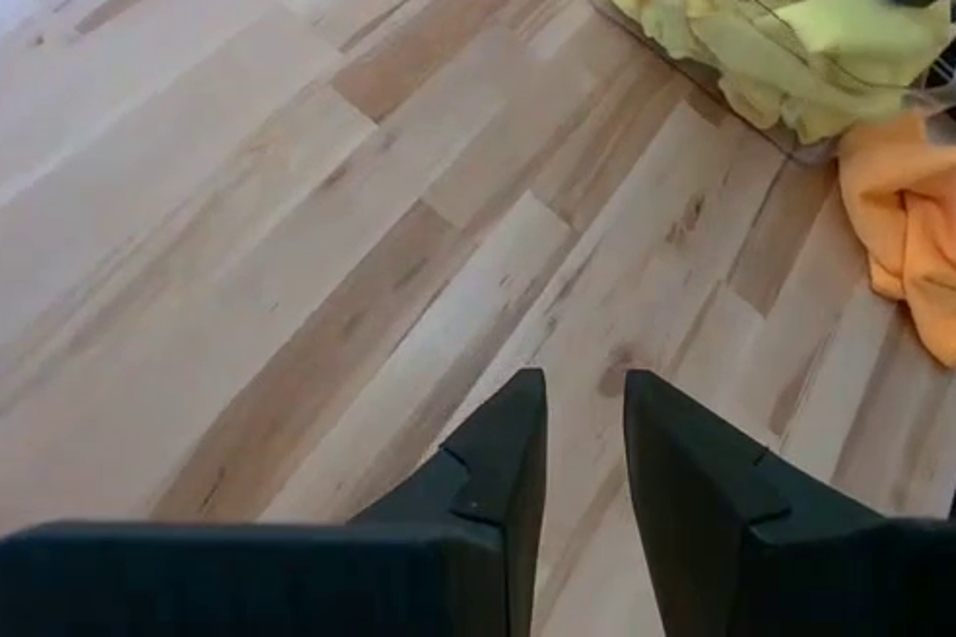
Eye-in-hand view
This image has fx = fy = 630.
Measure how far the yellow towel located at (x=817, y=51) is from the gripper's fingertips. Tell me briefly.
approx 35.9 cm
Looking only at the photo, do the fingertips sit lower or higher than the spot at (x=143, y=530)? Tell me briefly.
The fingertips are higher in the photo.
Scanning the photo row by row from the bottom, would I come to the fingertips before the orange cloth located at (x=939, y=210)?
Yes.
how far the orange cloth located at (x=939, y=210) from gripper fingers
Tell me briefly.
Close to 43.7 cm.
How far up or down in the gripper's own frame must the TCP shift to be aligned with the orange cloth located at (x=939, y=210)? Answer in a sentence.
Go 4.0 cm down.
